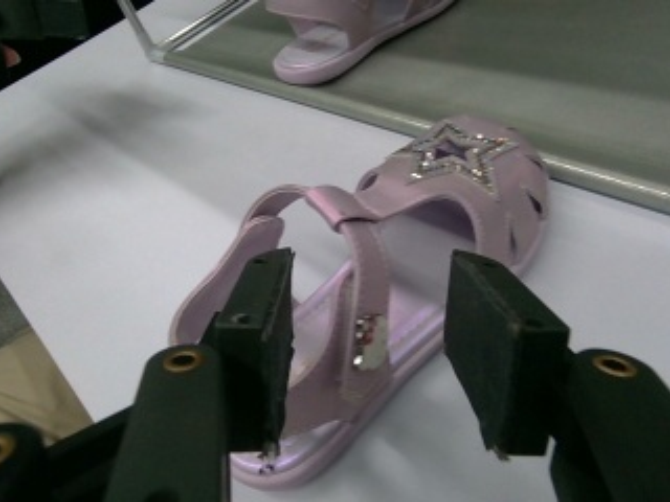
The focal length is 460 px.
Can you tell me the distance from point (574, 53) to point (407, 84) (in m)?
0.098

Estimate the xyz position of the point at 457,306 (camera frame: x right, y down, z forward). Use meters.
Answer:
(0.025, 0.011, 0.094)

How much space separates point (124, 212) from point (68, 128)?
0.569 ft

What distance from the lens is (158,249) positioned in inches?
10.10

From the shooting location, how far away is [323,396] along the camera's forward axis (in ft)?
0.384

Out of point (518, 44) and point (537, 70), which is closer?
point (537, 70)

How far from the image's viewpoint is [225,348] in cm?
7.1

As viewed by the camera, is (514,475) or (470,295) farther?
(514,475)

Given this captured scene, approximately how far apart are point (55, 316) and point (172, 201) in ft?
0.304

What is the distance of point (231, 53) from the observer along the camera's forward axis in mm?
398

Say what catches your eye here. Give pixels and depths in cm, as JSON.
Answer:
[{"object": "sandal", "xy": [375, 304], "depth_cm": 12.5}]

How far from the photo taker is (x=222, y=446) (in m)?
0.053

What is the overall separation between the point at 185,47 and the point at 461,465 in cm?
44.0

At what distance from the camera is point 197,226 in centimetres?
26.0

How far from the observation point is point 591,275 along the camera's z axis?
0.580ft

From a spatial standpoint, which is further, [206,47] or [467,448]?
[206,47]

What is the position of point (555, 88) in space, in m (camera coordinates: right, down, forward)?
(0.121, -0.089, 0.252)

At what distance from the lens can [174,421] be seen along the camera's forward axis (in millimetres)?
56
